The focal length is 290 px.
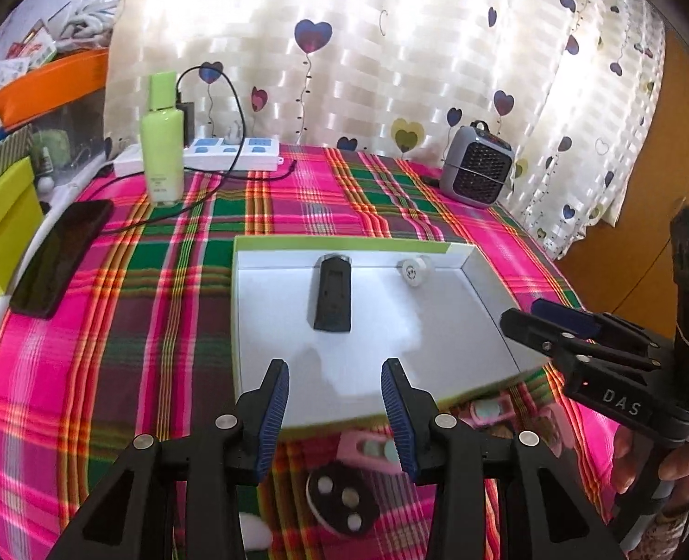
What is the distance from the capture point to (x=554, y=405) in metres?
0.181

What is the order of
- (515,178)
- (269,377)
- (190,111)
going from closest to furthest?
(269,377) < (190,111) < (515,178)

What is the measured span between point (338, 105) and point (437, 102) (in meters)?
0.209

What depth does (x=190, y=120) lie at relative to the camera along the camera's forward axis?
0.314 metres

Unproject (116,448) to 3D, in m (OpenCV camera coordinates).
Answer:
(-0.137, 0.100, 0.108)

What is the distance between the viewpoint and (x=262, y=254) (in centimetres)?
22.6

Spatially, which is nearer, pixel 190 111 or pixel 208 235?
pixel 208 235

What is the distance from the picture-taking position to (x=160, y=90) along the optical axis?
0.187 metres

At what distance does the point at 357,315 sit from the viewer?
22.6 cm

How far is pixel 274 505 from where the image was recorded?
0.386ft

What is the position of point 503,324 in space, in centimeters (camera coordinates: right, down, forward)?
(9.8, 2.6, 15.5)

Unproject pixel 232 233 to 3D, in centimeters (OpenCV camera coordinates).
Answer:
(-10.9, -4.7, 26.2)

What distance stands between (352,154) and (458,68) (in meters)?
0.305

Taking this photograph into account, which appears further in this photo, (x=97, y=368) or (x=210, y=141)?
(x=210, y=141)

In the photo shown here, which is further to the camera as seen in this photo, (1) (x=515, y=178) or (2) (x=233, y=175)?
(1) (x=515, y=178)

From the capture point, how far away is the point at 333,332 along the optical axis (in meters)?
0.209

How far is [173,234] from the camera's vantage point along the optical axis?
0.245m

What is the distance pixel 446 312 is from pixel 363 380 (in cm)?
11.1

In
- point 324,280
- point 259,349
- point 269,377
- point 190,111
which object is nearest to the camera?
point 269,377

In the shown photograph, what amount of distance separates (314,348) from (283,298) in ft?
0.162

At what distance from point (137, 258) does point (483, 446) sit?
0.281 meters

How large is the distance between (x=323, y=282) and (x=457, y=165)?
0.333 meters

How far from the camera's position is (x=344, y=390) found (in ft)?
0.589
